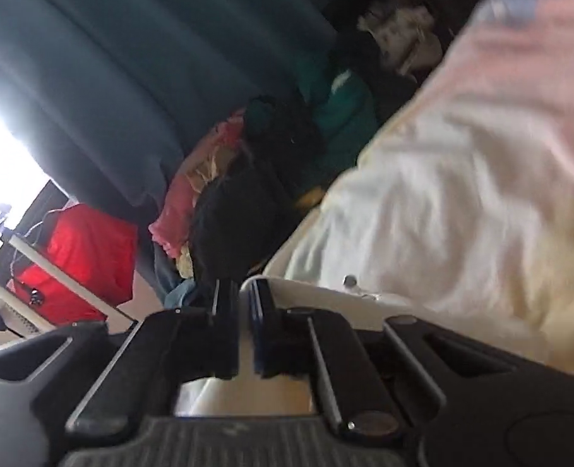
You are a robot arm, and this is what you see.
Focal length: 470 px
Question: Measure the straight-line distance from the spot at pixel (292, 367) to the spot at pixel (314, 23).
[a] 924 mm
[b] 1408 mm
[c] 607 mm
Answer: b

Question: Along the camera's optical axis, how much farther is the spot at pixel (292, 367) than the spot at pixel (185, 428)?
[a] 8 mm
[b] 17 mm
[c] 38 mm
Answer: c

Question: Which one is more distant from the lens: the spot at pixel (559, 351) or the spot at pixel (186, 62)?
[a] the spot at pixel (559, 351)
[b] the spot at pixel (186, 62)
Answer: b

Question: Is distance camera to the spot at pixel (47, 302) smaller than 500 mm?
[a] No
[b] Yes
Answer: a

Question: Work out how far the spot at pixel (62, 43) is from the spot at pixel (559, 351).
[a] 2809 mm
[b] 1438 mm
Answer: b

Question: At what distance from the camera does the spot at pixel (62, 43) appear?
[a] 1218 mm
[b] 1936 mm
Answer: a

Question: Give the depth of the spot at pixel (314, 23) relative to the camera.
[a] 2751 mm
[b] 1336 mm
Answer: b

Question: What distance separates the spot at pixel (186, 62) from the spot at pixel (47, 302)?
[a] 803 mm
[b] 1521 mm
Answer: a

